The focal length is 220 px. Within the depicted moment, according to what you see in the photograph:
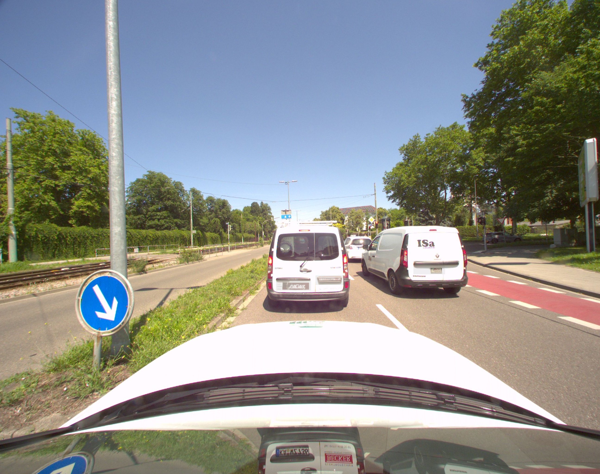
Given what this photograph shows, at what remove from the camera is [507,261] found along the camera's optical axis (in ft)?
36.6

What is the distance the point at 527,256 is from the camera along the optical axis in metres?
12.5

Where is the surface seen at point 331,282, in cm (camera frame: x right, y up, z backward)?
(54, -92, -447)

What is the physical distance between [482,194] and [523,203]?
77.8 feet

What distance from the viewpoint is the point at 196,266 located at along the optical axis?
13412 millimetres

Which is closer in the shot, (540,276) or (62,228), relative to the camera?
(540,276)

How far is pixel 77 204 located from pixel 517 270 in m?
33.3

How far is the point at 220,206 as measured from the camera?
66681mm

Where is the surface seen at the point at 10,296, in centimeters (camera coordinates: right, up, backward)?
(-861, -177, -659)

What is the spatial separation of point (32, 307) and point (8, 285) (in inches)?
261

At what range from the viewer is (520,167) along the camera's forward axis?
53.5ft

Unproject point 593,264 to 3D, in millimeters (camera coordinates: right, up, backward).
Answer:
(10878, -1086, -8430)

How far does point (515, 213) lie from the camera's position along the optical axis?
2010 cm

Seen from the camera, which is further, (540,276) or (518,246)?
(518,246)

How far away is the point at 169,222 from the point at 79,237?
65.7ft

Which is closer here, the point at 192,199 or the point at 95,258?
the point at 95,258

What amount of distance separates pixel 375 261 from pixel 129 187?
173ft

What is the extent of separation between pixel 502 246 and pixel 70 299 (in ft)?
98.0

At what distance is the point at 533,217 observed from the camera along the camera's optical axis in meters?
15.5

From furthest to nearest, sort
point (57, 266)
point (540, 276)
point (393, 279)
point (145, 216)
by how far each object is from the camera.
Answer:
point (145, 216) > point (57, 266) > point (540, 276) > point (393, 279)

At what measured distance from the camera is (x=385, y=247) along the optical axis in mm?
6559

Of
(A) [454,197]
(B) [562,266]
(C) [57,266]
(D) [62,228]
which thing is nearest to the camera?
(B) [562,266]

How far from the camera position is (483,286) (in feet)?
21.5
